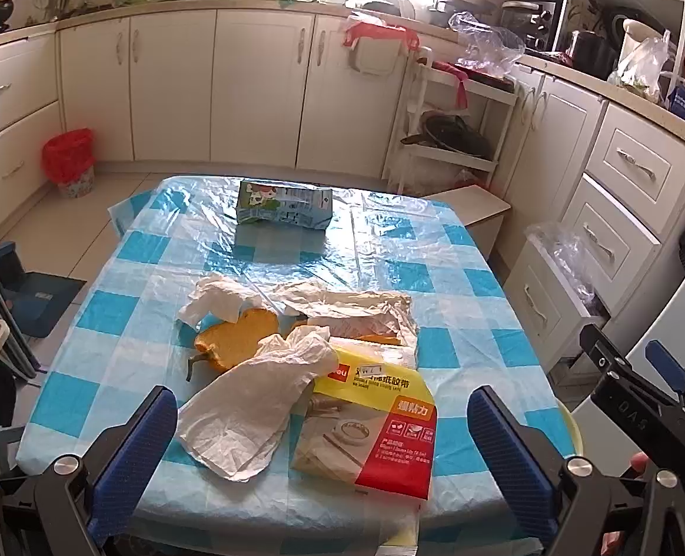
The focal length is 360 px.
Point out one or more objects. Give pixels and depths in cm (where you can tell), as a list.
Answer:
- white crumpled bag (246, 412): 25.6 cm
- orange peel (240, 344): 29.8 cm
- red bin (70, 161): 109.7 cm
- clear wrapper (352, 311)
- green milk carton (285, 204): 45.0 cm
- blue-checked table (464, 282): 45.9 cm

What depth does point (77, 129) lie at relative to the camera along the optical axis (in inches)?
47.15

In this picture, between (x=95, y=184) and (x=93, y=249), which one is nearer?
(x=93, y=249)

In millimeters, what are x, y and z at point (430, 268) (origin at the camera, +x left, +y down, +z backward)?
(-116, -12, -470)

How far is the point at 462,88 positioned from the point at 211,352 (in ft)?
3.665

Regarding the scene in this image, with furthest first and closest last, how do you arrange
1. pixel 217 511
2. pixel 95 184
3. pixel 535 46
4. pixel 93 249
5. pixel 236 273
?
pixel 95 184, pixel 535 46, pixel 93 249, pixel 236 273, pixel 217 511

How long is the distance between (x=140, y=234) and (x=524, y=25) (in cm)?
171.6

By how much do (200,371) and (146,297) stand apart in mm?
115

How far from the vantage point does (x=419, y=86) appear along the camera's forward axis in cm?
110.6

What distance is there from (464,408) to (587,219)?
77.4 cm

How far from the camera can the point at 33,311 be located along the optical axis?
2.302 feet

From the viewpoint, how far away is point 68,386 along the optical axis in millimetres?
237

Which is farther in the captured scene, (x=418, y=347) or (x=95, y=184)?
(x=95, y=184)

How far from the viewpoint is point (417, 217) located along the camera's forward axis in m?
0.572

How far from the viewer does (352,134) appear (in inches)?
54.83

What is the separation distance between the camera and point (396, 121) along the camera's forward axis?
1356 millimetres

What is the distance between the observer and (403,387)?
0.274 m

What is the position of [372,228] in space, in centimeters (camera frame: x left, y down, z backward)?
(-4.4, -7.2, -52.0)
